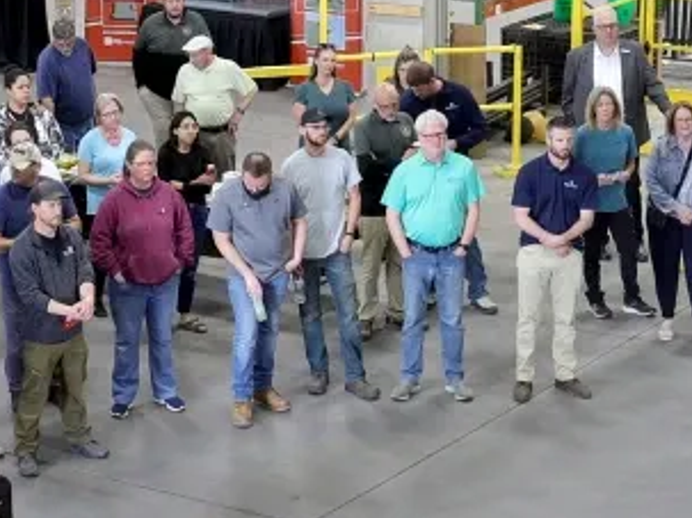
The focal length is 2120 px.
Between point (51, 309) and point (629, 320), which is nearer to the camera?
point (51, 309)

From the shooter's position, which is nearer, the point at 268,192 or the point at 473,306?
the point at 268,192

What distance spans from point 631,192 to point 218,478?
4.05 metres

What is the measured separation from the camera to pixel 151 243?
12095mm

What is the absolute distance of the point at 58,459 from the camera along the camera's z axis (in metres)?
11.8

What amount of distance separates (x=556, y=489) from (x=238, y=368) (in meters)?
2.09

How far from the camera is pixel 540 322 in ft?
45.6

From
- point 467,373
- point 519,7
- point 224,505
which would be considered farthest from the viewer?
point 519,7

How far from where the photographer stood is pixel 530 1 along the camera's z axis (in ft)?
67.9

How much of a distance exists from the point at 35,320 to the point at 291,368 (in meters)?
2.35

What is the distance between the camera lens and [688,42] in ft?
74.3

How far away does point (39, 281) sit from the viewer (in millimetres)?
11303

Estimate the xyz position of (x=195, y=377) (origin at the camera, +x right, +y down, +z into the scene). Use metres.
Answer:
(-0.94, 0.74, 13.16)

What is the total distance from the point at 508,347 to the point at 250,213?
2.31 metres

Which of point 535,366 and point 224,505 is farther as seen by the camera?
point 535,366

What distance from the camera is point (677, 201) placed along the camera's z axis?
1332 cm

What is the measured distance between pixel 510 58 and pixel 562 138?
8811 millimetres

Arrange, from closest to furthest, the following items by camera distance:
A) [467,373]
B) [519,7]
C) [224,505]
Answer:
[224,505] → [467,373] → [519,7]

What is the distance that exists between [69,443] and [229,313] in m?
2.65

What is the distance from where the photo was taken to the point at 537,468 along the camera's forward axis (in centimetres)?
1171

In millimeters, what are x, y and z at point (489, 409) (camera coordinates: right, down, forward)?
(858, 899, 12598)

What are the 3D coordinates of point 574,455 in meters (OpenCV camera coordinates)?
(1.29, 1.11, 11.90)

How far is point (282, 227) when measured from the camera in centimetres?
1234
